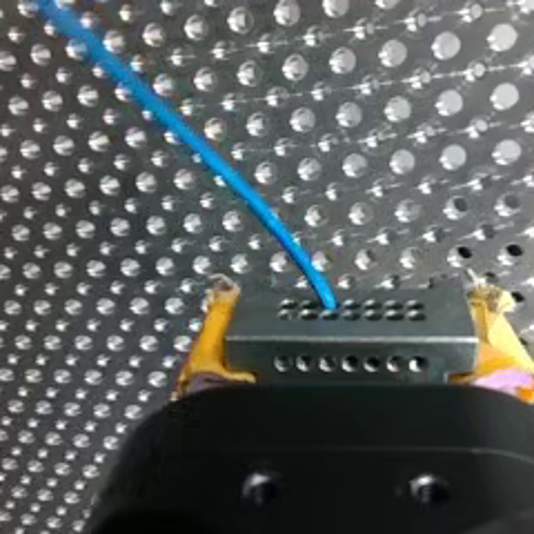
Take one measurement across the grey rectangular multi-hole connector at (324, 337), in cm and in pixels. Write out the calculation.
Actual span: about 4.1 cm
Edge pixels: (228, 342), (472, 330)
Span in pixels = sqrt((472 - 228)^2 + (342 - 330)^2) = 244 px
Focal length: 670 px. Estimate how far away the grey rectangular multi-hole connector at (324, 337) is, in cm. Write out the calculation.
Distance = focal length * actual span / span in pixels = 670 * 4.1 / 244 = 11.3 cm
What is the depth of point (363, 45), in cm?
25.8
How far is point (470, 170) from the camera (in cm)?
26.2
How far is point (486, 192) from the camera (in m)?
0.26
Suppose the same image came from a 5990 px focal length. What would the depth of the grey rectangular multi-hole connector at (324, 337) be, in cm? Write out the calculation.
Distance = focal length * actual span / span in pixels = 5990 * 4.1 / 244 = 100.7 cm
